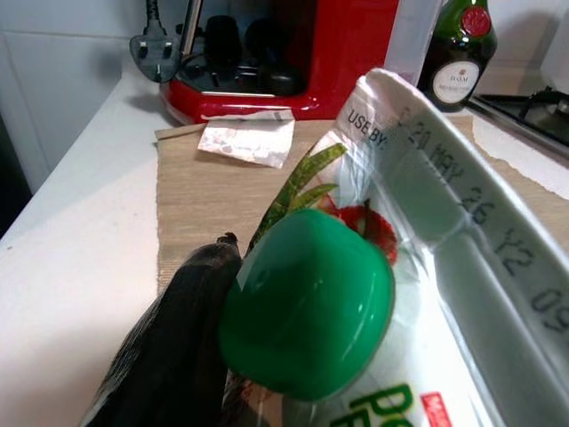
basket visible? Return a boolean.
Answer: False
